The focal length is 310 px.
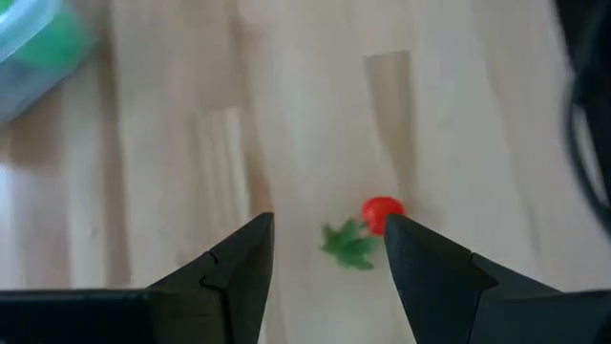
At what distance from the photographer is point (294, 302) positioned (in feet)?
0.666

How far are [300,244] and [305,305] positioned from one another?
4.0 cm

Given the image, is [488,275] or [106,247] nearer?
[488,275]

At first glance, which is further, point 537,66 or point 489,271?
point 537,66

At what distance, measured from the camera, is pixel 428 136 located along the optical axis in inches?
8.23

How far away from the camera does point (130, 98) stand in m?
0.226

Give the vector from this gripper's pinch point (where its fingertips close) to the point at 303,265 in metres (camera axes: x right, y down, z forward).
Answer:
(-0.013, 0.041, 0.096)

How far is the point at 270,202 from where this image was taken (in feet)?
0.693

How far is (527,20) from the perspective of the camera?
0.699 ft

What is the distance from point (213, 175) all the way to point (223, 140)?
0.025m

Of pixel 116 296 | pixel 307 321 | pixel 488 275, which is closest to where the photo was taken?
pixel 116 296

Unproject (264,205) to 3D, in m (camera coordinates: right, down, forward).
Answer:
(-0.029, 0.021, 0.211)

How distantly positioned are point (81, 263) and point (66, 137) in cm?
9.3

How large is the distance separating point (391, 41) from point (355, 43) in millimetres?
26

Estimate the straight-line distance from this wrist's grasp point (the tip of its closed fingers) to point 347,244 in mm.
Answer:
99

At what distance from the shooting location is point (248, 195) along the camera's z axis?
21.3 cm

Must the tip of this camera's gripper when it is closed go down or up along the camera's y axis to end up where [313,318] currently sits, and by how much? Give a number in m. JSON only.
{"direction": "down", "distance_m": 0.074}

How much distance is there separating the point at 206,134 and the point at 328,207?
0.101 metres

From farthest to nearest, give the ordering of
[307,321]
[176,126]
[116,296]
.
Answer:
[176,126] > [307,321] > [116,296]

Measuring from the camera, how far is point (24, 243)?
22.0cm

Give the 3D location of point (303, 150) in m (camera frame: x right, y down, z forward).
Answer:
(-0.003, -0.017, 0.214)

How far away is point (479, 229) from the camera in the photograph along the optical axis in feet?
0.656

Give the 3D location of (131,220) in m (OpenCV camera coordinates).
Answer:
(-0.124, 0.032, 0.216)

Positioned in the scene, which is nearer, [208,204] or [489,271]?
[489,271]

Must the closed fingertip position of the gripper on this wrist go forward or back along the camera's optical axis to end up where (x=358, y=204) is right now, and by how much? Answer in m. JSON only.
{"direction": "forward", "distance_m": 0.097}

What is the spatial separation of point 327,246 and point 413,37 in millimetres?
157

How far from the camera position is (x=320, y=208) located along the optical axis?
20.8 centimetres
